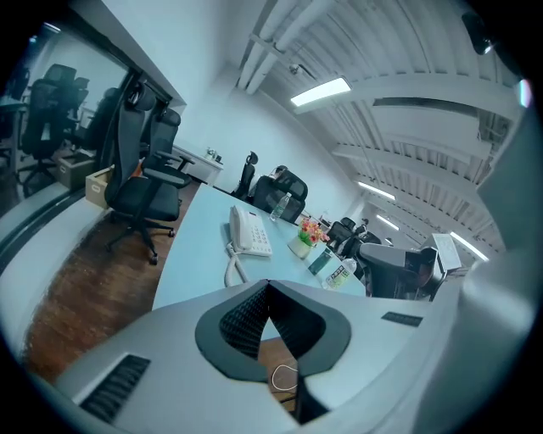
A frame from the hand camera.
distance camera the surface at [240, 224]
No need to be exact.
18 inches.
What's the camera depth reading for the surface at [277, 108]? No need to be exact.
102 inches.
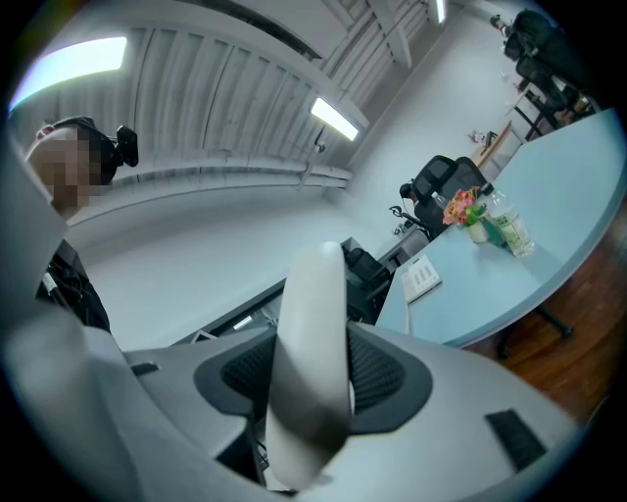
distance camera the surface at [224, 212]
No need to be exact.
72 inches.
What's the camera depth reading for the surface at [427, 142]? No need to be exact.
79 inches.
